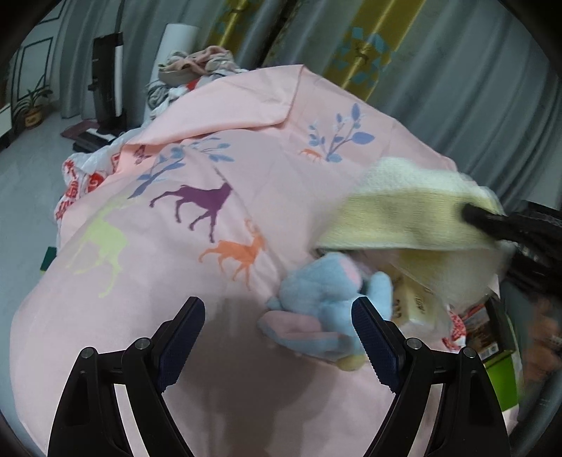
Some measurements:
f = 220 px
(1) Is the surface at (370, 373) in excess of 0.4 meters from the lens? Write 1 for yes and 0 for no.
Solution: 0
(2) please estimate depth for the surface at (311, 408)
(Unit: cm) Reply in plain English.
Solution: From the viewpoint of this photo, the surface at (311, 408) is 13.8 centimeters away.
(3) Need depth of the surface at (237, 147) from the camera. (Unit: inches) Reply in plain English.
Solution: The camera is separated from the surface at (237, 147) by 14.3 inches.
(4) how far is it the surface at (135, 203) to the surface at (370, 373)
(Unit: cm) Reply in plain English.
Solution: The surface at (135, 203) and the surface at (370, 373) are 30.8 centimeters apart.
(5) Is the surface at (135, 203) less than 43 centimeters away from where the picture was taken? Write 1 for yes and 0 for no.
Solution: 1
